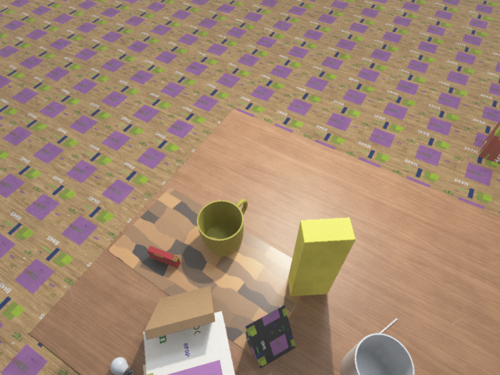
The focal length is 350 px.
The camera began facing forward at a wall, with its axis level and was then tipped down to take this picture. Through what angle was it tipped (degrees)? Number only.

54

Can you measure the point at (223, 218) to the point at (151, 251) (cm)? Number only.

16.4

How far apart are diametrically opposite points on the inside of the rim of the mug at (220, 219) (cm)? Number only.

8.7

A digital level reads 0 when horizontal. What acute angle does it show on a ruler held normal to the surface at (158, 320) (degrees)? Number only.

33

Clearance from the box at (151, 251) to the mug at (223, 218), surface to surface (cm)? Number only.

5.7

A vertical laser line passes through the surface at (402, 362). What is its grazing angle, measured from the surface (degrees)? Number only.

0

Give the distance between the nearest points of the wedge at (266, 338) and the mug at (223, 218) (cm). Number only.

16.0

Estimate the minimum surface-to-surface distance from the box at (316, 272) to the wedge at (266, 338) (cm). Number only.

5.0

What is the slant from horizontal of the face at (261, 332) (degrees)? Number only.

61

